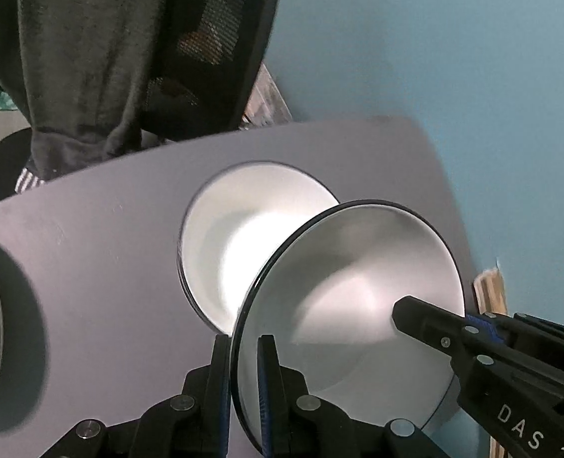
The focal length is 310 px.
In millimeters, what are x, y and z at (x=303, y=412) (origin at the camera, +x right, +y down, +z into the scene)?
(7, 46, 67)

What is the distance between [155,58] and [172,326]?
26.9 centimetres

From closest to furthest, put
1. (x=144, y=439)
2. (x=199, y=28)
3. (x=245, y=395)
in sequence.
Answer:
(x=144, y=439) → (x=245, y=395) → (x=199, y=28)

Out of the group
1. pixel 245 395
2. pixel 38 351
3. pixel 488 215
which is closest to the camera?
pixel 245 395

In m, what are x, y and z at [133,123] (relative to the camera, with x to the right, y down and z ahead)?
(-0.180, -0.137, 0.336)

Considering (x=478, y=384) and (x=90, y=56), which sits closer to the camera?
(x=478, y=384)

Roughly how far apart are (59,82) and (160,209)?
0.253 meters

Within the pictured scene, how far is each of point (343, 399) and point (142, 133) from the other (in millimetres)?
403

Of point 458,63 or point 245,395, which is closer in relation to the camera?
point 245,395

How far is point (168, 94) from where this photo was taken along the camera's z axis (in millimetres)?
318

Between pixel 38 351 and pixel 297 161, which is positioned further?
pixel 297 161

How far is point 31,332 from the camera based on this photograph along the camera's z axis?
157 mm

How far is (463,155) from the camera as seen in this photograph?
311 millimetres

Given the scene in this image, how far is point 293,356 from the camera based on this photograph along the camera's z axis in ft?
0.424

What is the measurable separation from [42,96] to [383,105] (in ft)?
1.518

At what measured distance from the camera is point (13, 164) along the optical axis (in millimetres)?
337

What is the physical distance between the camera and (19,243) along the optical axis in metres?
0.169

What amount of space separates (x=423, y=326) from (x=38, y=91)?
0.464 m

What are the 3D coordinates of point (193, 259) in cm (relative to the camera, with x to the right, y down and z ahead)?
(-5.4, 1.8, 18.1)

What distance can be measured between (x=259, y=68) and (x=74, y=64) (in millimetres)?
221

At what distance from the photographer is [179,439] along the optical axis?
2.33 inches

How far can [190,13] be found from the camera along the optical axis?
0.227 m

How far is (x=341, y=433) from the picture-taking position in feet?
0.195
